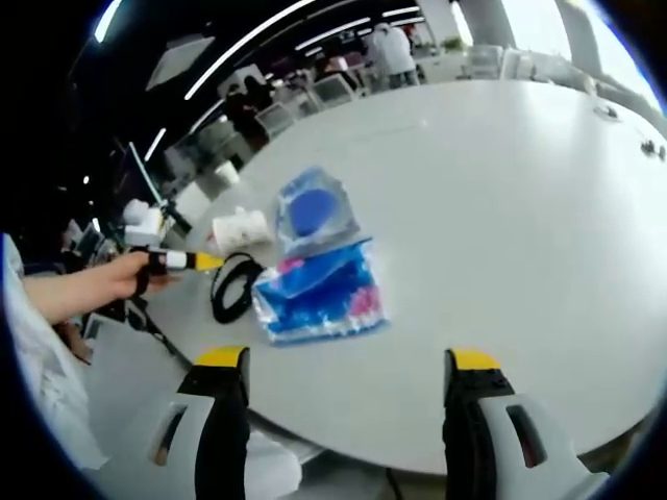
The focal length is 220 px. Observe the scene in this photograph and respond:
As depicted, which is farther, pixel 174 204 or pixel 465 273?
pixel 174 204

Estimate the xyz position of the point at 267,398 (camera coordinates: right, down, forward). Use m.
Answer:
(-0.078, 0.147, 0.180)

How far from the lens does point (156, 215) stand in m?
0.265

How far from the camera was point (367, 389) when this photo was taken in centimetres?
15.7

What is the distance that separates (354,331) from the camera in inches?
7.63

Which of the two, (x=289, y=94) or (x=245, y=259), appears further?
(x=289, y=94)

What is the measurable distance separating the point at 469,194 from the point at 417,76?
3.025m

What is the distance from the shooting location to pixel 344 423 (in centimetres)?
14.3

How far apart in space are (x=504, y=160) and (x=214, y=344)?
1.688ft

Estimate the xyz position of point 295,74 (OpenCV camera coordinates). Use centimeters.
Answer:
(-78.3, -290.7, 261.9)

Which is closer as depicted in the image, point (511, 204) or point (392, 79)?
point (511, 204)

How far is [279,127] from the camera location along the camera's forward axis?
255.9 centimetres

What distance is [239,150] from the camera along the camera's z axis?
3815 millimetres

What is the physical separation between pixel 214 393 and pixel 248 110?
368.8cm

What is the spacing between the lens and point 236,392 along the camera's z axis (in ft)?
0.226

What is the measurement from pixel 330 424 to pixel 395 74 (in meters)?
3.000

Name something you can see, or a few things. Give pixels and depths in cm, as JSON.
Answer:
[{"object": "tabletop", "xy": [522, 209], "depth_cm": 19.3}, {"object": "tipped white cup", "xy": [240, 228], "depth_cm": 31.7}]

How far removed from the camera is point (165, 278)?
0.963ft
